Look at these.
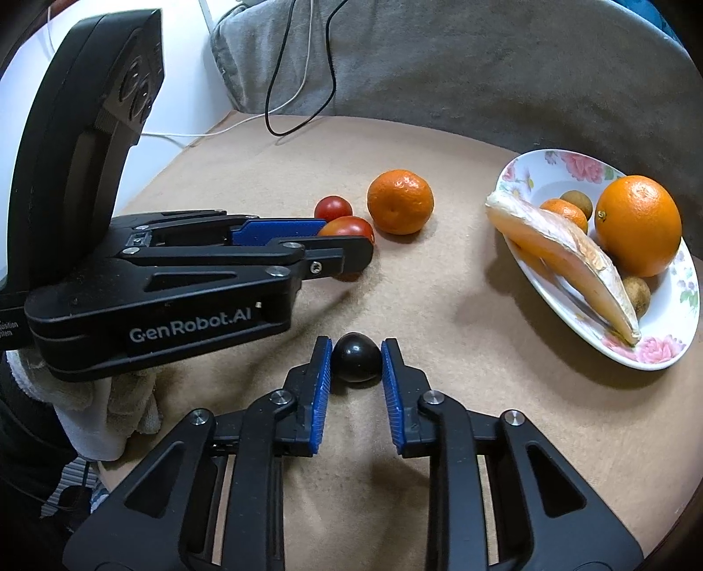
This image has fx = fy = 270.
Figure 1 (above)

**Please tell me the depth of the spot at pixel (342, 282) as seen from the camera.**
15.7 centimeters

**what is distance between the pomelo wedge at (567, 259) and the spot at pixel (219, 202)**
27.2 centimeters

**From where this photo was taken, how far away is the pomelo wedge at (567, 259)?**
9.5 centimeters

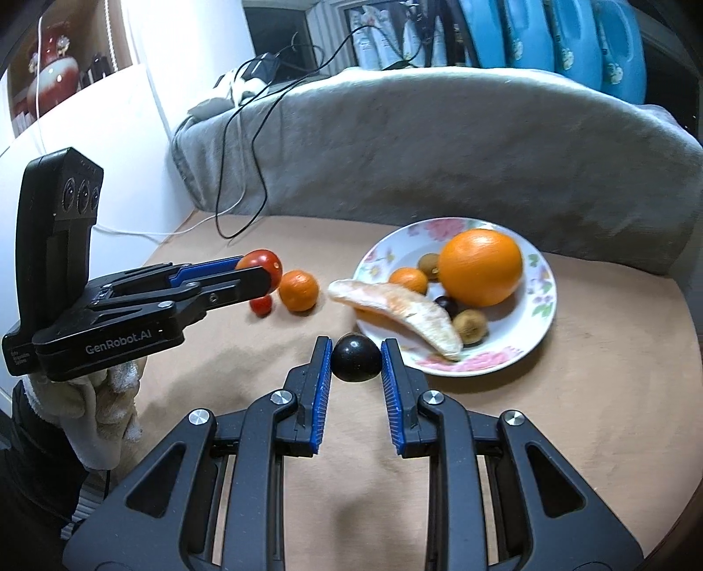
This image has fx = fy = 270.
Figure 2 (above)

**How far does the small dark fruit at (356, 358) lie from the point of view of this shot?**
10.7 centimeters

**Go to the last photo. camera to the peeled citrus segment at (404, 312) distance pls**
18.9 centimeters

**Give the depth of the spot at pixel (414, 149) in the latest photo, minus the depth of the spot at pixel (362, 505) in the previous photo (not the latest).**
17.3 centimeters

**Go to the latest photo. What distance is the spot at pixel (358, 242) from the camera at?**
33.1 centimeters

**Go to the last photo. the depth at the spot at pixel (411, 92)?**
21.3 centimeters

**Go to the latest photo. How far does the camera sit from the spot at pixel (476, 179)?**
24.7 centimeters

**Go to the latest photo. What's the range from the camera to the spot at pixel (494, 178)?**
23.7 centimeters

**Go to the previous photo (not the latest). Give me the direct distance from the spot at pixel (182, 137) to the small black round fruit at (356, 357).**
45.2 centimeters

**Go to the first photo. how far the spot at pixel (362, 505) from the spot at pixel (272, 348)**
9.3 centimeters

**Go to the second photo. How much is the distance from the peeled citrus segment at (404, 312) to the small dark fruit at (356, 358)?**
8.9 centimeters

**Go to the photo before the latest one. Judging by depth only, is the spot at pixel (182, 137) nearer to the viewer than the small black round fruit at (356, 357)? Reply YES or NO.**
NO

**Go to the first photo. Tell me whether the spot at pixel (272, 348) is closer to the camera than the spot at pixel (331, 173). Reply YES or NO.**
YES

